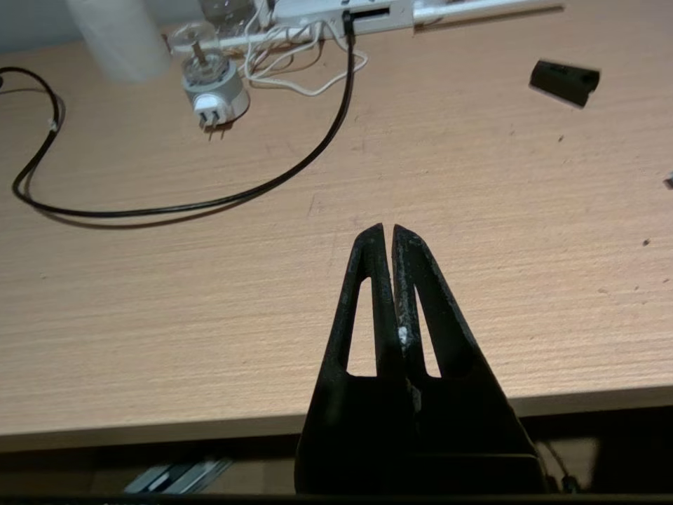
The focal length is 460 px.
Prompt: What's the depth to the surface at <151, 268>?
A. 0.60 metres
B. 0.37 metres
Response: B.

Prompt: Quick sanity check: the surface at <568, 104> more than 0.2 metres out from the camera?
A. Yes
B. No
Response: A.

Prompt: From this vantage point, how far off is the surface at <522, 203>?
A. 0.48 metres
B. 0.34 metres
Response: B.

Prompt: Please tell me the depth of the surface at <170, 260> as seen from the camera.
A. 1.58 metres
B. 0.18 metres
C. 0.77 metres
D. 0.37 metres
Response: D.

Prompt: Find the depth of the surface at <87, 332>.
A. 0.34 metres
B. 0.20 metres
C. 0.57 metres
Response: A.

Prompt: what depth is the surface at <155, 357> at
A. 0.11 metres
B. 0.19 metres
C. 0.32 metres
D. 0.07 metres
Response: C.

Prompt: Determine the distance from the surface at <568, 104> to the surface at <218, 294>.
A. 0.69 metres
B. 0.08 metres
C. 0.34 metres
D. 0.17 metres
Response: C.

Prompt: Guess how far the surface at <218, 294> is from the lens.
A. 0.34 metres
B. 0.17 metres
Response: A.

